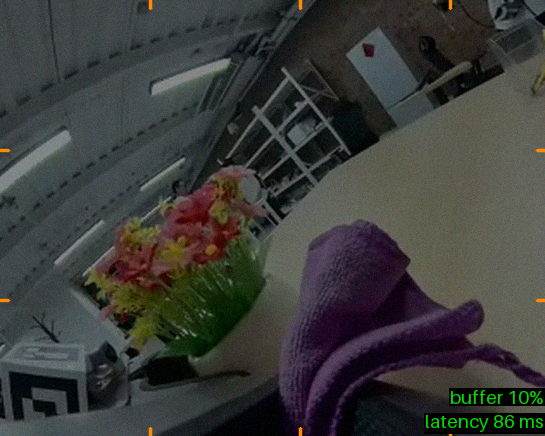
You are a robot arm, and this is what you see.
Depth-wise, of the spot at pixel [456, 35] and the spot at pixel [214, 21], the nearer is the spot at pixel [456, 35].
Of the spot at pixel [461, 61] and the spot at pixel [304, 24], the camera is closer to the spot at pixel [461, 61].
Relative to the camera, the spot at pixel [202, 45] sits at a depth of 3.19m.
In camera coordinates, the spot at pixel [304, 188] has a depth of 5.62m.
